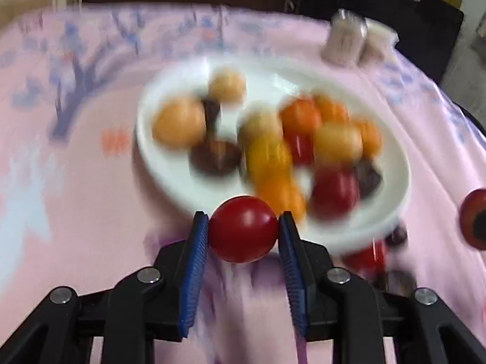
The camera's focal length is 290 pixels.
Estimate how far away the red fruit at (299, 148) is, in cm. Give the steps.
Real size: about 2.8 cm
Edges: (298, 134), (301, 165)
Size in pixels = sqrt((301 - 298)^2 + (165 - 134)^2) = 31 px
Depth = focal length * real size / size in pixels = 290 * 2.8 / 31 = 26.2 cm
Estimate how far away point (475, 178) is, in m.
0.301
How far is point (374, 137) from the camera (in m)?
0.258
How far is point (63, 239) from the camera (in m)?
0.170
